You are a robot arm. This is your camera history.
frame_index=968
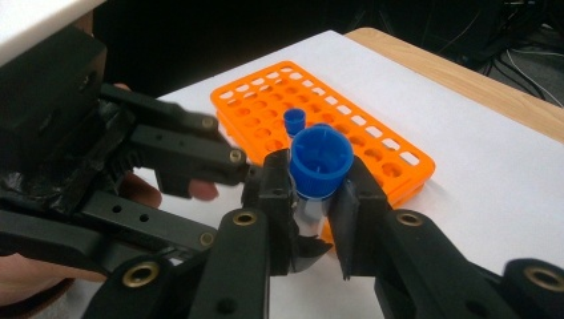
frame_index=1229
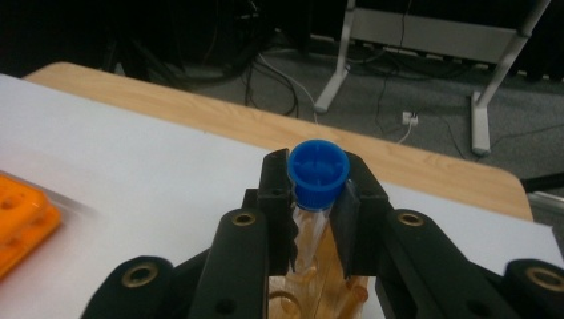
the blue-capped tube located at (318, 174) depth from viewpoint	9 cm.
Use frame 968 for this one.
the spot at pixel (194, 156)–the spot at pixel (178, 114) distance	2 cm.
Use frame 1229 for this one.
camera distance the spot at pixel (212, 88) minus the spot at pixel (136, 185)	130 cm.
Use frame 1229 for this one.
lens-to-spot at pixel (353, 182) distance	8 cm.
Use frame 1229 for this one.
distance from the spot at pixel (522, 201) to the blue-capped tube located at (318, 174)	37 cm.
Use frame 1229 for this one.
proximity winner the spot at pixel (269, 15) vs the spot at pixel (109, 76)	The spot at pixel (109, 76).
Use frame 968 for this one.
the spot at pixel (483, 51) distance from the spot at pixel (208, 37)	132 cm.
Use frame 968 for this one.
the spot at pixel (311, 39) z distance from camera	53 cm.
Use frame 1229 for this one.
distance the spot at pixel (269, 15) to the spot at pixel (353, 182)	207 cm.
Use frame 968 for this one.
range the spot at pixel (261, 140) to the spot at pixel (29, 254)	21 cm.
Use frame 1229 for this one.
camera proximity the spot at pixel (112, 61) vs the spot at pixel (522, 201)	The spot at pixel (522, 201).
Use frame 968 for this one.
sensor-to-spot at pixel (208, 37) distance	102 cm.
